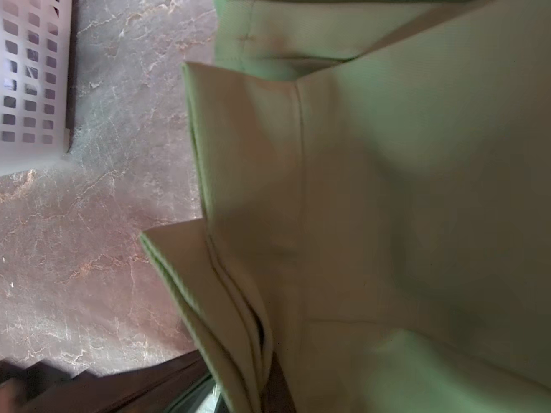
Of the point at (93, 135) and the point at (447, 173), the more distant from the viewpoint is the point at (93, 135).
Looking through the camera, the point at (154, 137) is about 0.185 m away.
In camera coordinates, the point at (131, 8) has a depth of 0.186 m.
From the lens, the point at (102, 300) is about 0.222 m away.
